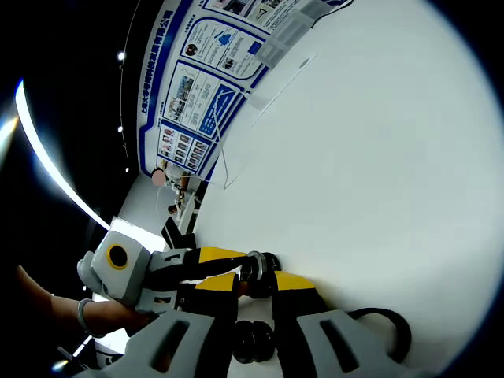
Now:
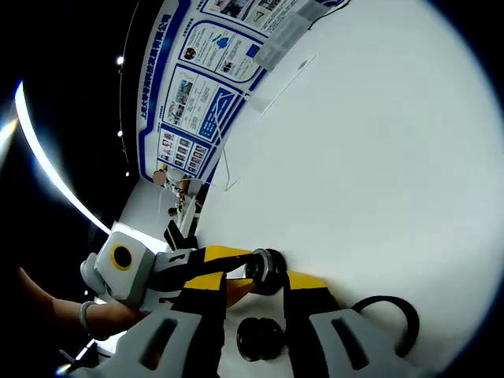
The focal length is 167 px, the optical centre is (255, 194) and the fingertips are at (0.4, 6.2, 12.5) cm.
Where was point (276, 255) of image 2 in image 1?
[270, 258]
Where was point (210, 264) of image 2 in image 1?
[205, 265]
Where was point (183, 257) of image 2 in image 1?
[178, 256]
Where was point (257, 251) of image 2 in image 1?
[252, 254]
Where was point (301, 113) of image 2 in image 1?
[301, 114]
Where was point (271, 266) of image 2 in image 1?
[266, 269]
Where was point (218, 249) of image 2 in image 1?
[212, 250]
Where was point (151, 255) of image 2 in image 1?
[147, 254]
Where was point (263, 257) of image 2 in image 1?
[257, 260]
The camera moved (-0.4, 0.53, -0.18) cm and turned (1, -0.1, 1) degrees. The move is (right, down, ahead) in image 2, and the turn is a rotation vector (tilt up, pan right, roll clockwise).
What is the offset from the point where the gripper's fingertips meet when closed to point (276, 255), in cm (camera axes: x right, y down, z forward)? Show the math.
In image 1: (270, 258)
Lens distortion: small
Without the rotation = (270, 258) rotated by (-1, 0.1, -1) degrees = (272, 261)
Parallax in y = 261 − 255 = 6 px, too small to triangulate
Depth ≈ 13.4 cm
Right of the camera ≈ 1.8 cm
Down from the camera ≈ 5.1 cm
Offset = (right, down, depth) − fingertips = (1.8, 5.1, 13.4) − (0.4, 6.2, 12.5) = (1.4, -1.1, 0.9) cm
Between the fingers? maybe
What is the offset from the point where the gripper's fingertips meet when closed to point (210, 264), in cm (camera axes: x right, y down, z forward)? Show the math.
In image 1: (205, 265)
Lens distortion: small
Without the rotation = (205, 265) rotated by (-1, 0.1, -1) degrees = (206, 269)
Parallax in y = 269 − 264 = 5 px, too small to triangulate
Depth ≈ 14.2 cm
Right of the camera ≈ -4.1 cm
Down from the camera ≈ 6.5 cm
Offset = (right, down, depth) − fingertips = (-4.1, 6.5, 14.2) − (0.4, 6.2, 12.5) = (-4.5, 0.3, 1.7) cm
Between the fingers? no
